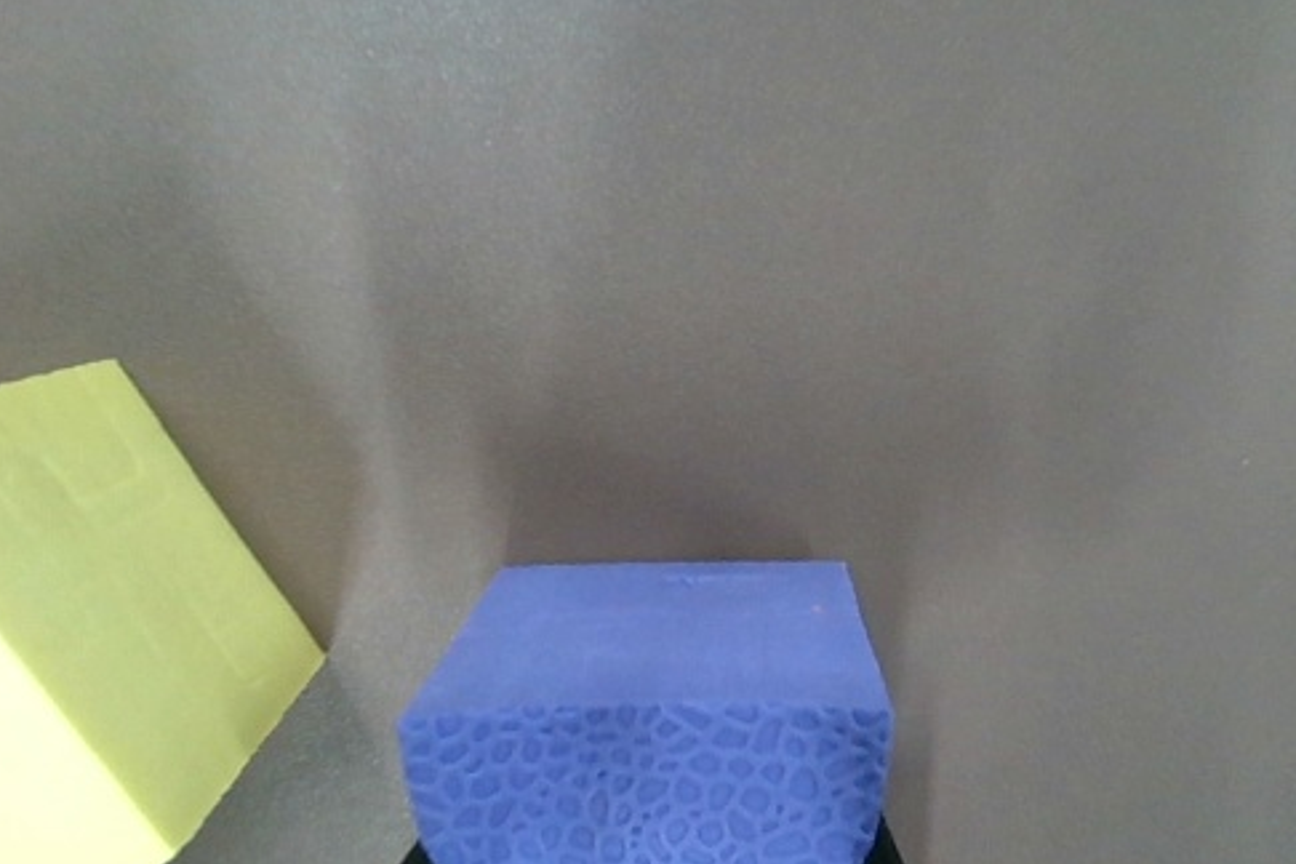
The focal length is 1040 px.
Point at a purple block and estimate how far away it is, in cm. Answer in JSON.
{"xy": [646, 748], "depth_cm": 12.0}
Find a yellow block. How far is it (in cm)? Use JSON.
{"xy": [89, 654], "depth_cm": 12.7}
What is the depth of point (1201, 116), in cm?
16.9
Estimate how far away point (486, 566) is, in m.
0.179
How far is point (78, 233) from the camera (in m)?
0.164
